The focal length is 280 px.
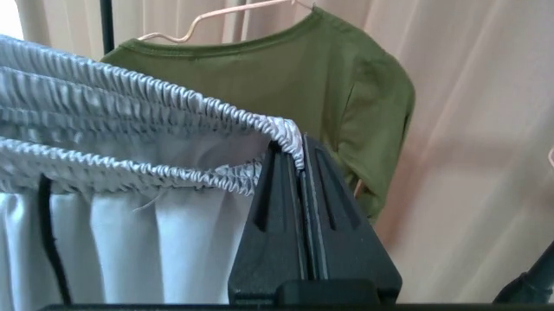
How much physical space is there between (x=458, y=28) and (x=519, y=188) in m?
0.26

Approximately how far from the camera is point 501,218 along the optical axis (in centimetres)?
44.7

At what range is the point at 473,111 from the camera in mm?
414

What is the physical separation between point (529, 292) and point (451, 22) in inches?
13.47

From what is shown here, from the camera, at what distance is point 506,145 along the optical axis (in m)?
0.41

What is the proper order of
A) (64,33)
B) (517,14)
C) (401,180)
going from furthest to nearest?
1. (64,33)
2. (401,180)
3. (517,14)

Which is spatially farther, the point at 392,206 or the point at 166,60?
the point at 392,206

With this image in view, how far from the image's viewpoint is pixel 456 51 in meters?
0.40

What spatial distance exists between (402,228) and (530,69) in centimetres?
32.1

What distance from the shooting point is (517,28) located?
14.11 inches

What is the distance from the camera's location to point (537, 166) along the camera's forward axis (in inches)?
15.81

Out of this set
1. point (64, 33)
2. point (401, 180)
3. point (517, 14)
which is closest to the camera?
point (517, 14)

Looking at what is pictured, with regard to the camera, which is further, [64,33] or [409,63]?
[64,33]

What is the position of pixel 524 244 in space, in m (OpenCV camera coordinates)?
(0.400, 0.141, 0.449)

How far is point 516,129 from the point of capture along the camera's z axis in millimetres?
397

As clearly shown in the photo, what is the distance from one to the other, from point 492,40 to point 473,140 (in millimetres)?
143

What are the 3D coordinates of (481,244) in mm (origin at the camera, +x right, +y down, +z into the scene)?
(351, 148, 475)

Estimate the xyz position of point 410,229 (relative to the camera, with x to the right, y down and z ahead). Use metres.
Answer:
(0.256, 0.137, 0.532)

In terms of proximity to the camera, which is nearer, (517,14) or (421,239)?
(517,14)

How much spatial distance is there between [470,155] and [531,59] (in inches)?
5.86

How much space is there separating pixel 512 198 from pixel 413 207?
0.473 ft

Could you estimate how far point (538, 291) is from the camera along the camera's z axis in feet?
0.85

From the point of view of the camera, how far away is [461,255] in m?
0.50
